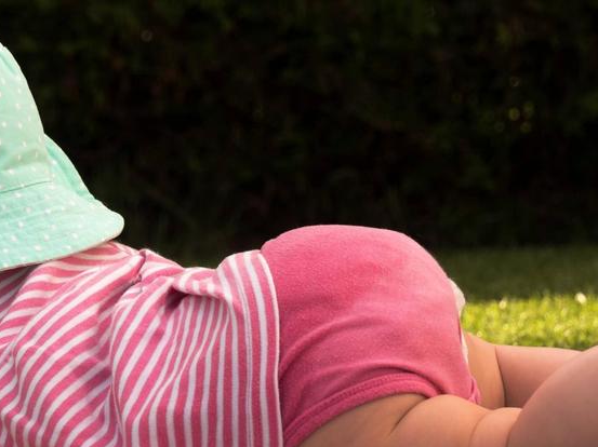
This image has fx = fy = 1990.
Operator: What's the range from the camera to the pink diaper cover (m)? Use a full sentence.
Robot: From the lens, the pink diaper cover is about 1.30 m away.
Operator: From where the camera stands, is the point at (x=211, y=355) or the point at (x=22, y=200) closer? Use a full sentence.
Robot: Between the point at (x=211, y=355) and the point at (x=22, y=200), the one that comes first in depth is the point at (x=211, y=355).
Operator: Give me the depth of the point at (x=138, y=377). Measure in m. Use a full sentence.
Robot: The distance between the lens and the point at (x=138, y=377) is 1.31 m.
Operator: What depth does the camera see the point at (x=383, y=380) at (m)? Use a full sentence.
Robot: The point at (x=383, y=380) has a depth from the camera of 1.26 m.
